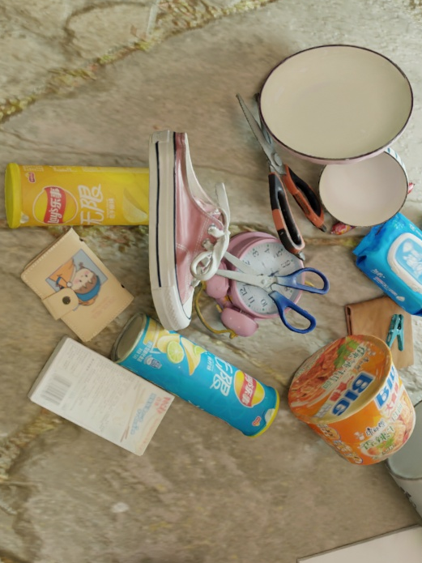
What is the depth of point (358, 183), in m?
0.953
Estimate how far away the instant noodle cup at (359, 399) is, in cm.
98.2
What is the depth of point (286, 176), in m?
0.938
